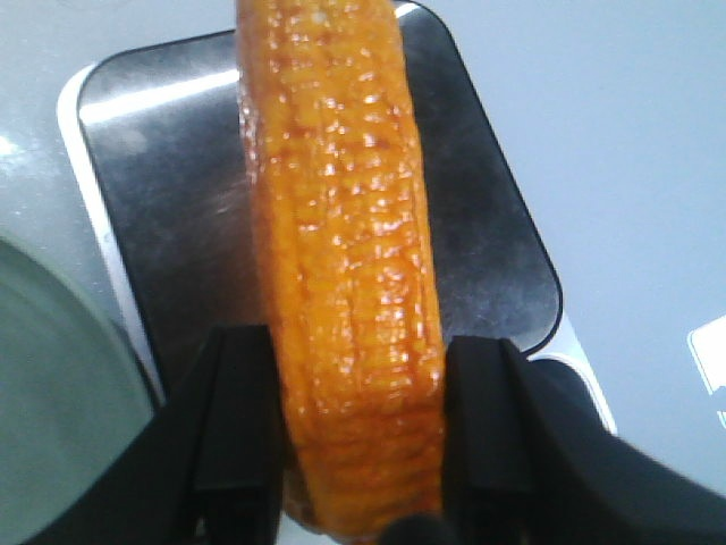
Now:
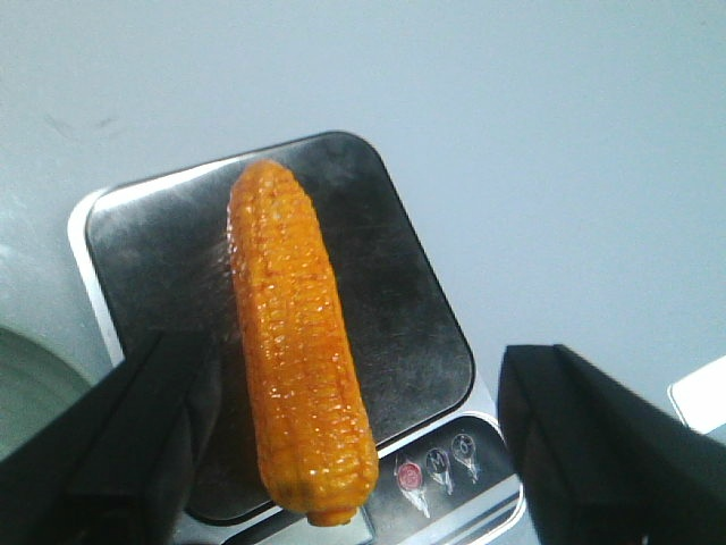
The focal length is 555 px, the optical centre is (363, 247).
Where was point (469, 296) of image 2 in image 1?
[547, 218]
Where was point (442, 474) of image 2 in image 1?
hidden
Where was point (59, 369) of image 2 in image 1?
[47, 278]
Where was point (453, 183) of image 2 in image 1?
[531, 80]
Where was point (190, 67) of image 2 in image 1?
out of view
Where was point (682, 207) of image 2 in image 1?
out of view
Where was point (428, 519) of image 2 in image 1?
hidden
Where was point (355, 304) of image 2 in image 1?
hidden
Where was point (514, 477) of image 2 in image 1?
hidden
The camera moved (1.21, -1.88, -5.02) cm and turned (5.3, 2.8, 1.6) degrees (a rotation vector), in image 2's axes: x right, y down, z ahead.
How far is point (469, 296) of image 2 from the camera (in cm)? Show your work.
Same point in image 1: (547, 218)
Lens distortion: small
Corrected for the turn = (547, 218) rotated by (-5.3, -2.8, -1.6) degrees = (517, 265)
Parallax in x = 517 - 469 = 48 px
Pixels from centre = 517 - 363 = 154 px
Depth = (focal length × move right - pixels from centre × move ahead) / parallax = (555 × 1.21 - 154 × (-5.02)) / 48 = (671.55 - (-773.08)) / 48 = 1444.63 / 48 = 30.1 cm
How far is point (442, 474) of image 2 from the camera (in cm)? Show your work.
Same point in image 1: hidden, so can't triangulate
Depth ≈ 24.4 cm
